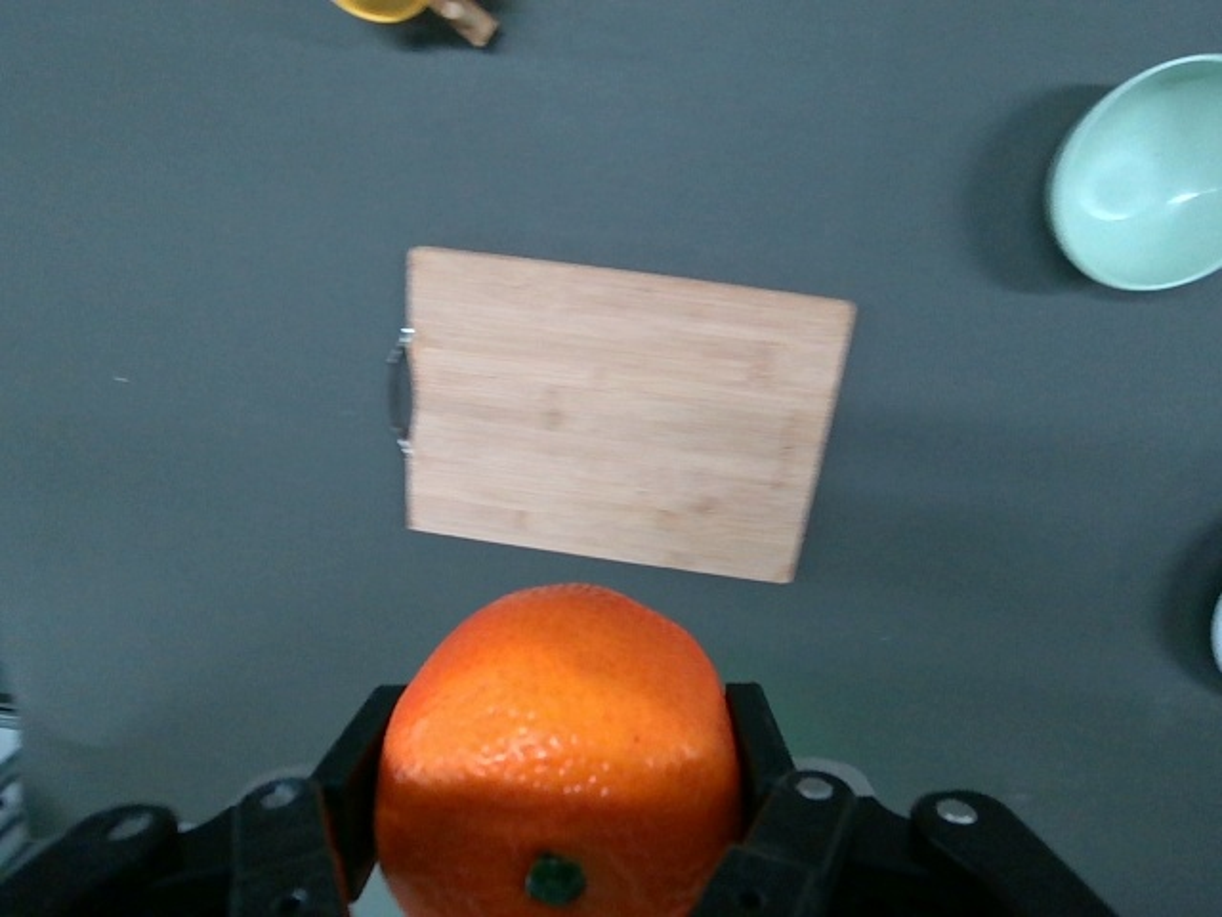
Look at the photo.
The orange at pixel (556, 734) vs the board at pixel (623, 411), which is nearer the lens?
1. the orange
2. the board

1

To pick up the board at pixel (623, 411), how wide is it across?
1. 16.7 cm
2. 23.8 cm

2

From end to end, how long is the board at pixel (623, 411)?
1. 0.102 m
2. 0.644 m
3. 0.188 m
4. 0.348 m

4

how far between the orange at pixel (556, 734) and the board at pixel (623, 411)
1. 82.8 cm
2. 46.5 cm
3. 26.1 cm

2

